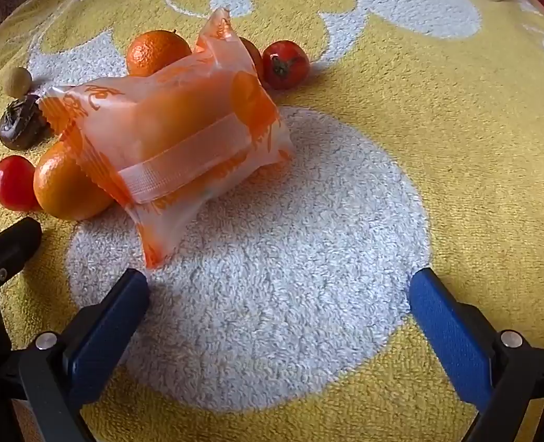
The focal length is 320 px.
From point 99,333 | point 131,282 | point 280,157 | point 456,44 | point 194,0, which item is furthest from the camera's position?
point 194,0

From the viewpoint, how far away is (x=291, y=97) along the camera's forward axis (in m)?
0.164

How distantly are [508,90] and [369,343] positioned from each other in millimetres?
197

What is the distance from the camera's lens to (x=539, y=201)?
12.4cm

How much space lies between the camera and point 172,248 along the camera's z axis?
0.399 ft

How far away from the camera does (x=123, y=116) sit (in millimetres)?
93

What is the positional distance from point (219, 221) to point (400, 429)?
104 millimetres

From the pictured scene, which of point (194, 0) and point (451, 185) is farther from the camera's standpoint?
point (194, 0)

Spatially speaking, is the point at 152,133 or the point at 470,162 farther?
the point at 470,162

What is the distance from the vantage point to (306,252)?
12.2 centimetres

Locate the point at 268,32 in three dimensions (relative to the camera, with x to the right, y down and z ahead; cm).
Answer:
(-0.3, -13.4, 20.1)

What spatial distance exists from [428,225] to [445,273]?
0.022m

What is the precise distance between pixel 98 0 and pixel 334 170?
13.29 inches

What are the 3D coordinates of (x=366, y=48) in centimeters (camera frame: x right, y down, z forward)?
(6.4, -11.5, 18.7)

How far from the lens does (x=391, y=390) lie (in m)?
0.091

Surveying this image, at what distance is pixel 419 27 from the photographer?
20.4cm

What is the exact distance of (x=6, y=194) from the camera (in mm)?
119

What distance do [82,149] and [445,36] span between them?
0.260m

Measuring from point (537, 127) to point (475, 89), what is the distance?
0.051 meters

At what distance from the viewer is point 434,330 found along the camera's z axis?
3.48 inches

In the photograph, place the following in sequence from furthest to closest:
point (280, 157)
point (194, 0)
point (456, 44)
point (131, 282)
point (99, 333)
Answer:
point (194, 0), point (456, 44), point (280, 157), point (131, 282), point (99, 333)

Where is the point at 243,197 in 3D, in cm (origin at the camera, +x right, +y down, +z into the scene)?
(-1.2, -1.0, 13.5)
